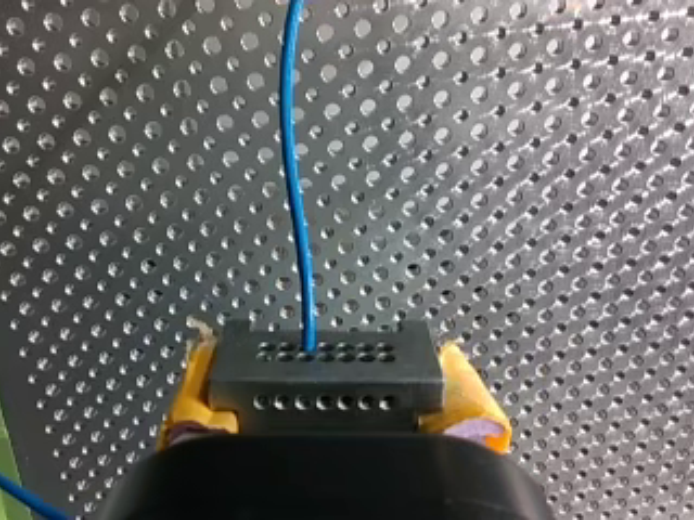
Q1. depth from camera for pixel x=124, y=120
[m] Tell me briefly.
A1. Pixel x=124, y=120 appears at a camera distance of 0.357 m.

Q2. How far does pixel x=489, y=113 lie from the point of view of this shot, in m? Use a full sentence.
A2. The estimated depth of pixel x=489, y=113 from the camera is 0.367 m.

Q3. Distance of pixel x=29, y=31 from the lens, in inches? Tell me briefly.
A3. The camera sees pixel x=29, y=31 at a depth of 13.3 in.

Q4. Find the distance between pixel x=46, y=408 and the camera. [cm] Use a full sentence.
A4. Seen from the camera, pixel x=46, y=408 lies at a depth of 42.5 cm.

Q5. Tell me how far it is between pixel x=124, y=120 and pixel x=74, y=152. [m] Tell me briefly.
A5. The distance from pixel x=124, y=120 to pixel x=74, y=152 is 0.035 m.

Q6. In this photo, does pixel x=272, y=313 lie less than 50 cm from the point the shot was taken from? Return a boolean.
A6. True

